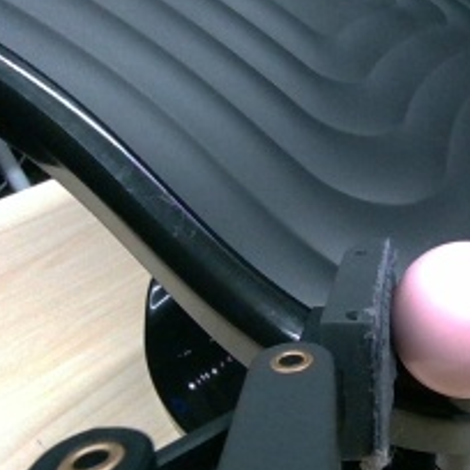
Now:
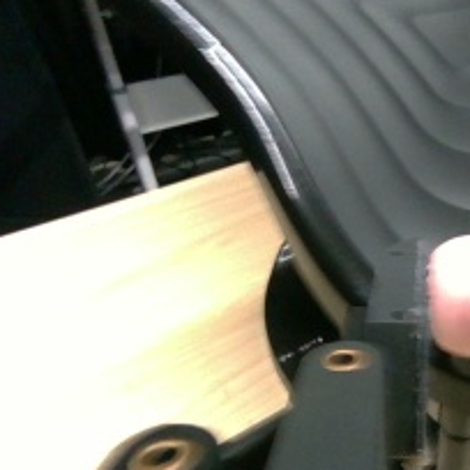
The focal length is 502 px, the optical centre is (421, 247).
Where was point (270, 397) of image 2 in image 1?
hidden
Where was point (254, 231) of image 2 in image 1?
[91, 244]
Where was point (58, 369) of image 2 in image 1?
out of view
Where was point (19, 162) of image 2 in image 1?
out of view
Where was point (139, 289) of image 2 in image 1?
out of view
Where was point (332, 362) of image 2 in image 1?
on the gripper
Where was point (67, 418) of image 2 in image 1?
out of view
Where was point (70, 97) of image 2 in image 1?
out of view
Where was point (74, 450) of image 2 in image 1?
out of view
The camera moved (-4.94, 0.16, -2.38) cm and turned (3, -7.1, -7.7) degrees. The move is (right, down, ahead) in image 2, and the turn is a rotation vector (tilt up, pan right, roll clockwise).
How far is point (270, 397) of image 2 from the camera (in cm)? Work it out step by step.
Same point in image 1: hidden, so can't triangulate
Estimated depth ≈ 26.0 cm
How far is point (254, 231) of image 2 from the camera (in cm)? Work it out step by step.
Same point in image 1: (91, 244)
Lens distortion: small
Corrected for the turn = (91, 244) rotated by (-3, 7.1, 7.7) degrees = (175, 232)
Shift in x = 175 - 254 = -79 px
Pixels from centre = 175 - 421 = -246 px
Depth = (focal length · move right - pixels from centre · move ahead) / shift = (502 · (-4.94) - (-246) · (-2.38)) / (-79) = (-2479.88 - 585.48) / (-79) = -3065.36 / (-79) = 38.8 cm
